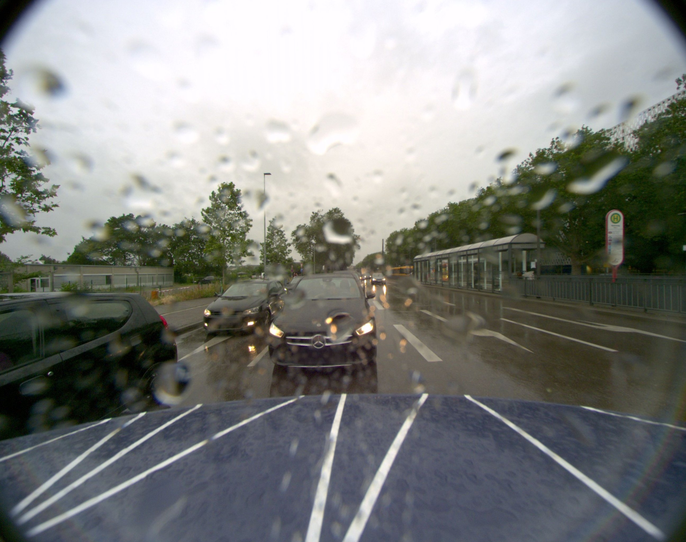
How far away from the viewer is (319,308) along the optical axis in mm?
4578

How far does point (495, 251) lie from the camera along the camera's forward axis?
13233 mm

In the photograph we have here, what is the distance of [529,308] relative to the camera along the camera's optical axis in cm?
956

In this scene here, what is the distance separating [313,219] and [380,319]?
182ft

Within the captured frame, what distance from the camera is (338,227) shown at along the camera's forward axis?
55677 millimetres

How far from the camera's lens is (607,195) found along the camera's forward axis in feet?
97.8

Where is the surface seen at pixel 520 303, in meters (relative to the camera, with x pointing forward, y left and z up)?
(10.46, -7.65, -1.29)

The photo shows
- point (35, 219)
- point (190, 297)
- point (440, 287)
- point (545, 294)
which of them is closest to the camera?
point (35, 219)

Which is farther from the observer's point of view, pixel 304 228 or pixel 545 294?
pixel 304 228

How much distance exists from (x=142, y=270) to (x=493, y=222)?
2506 inches

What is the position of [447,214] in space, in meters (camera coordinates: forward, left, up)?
(58.84, -25.18, 14.40)

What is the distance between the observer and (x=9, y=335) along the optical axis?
5.79 feet

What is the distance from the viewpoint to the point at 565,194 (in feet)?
102

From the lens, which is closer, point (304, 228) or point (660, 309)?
point (660, 309)

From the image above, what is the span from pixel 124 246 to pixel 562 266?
4025 inches

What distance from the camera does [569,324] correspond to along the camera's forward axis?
8882 mm

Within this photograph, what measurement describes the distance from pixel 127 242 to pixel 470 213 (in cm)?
7269

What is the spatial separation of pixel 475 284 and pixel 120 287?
45.9m

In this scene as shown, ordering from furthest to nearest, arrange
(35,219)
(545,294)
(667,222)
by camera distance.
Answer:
(667,222)
(545,294)
(35,219)

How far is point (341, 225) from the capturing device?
61927 mm

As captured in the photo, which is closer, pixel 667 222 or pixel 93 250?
pixel 667 222

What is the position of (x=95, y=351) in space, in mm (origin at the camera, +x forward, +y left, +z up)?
(2636, 2717, -851)

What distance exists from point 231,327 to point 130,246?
2685 inches
